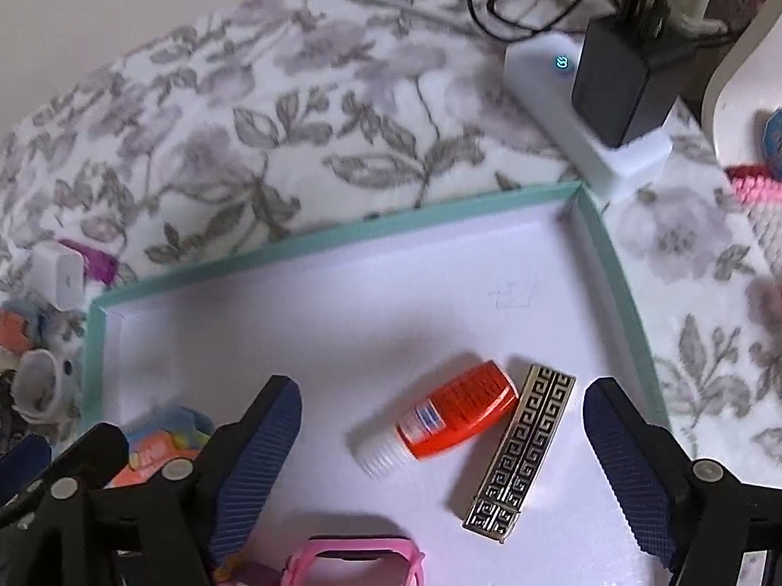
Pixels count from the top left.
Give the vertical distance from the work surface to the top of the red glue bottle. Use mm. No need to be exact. 24
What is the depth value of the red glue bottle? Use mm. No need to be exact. 175
